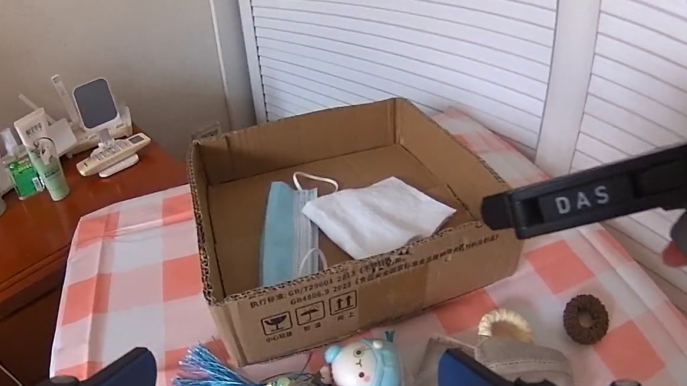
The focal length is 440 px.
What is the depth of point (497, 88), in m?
0.544
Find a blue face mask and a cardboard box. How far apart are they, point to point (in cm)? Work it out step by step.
Blue face mask: at (290, 252), depth ≈ 36.8 cm
Cardboard box: at (355, 146), depth ≈ 51.8 cm
Offset in the image plane ≈ 14.8 cm
Depth offset = 51.8 − 36.8 = 15.0 cm
Straight-line distance = √(offset in the image plane² + depth offset²) = √(14.8² + 15.0²) = 21.1 cm
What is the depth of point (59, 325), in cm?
38.1
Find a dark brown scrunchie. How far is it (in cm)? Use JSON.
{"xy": [584, 308], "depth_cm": 31.3}
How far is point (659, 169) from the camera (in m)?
0.111
